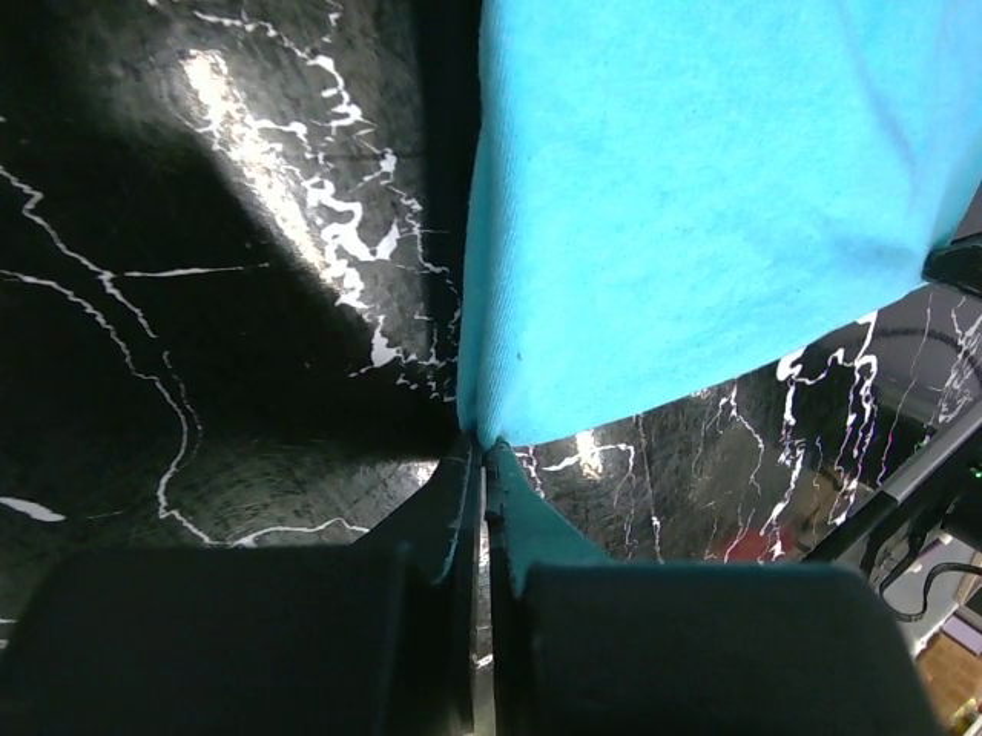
Question: What direction, left or right, puts the gripper in line with the turquoise cloth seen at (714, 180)?
Answer: right

Question: how far away is the turquoise cloth from the camera in this shot
Use metres. Leave out the unit.
Answer: 0.145

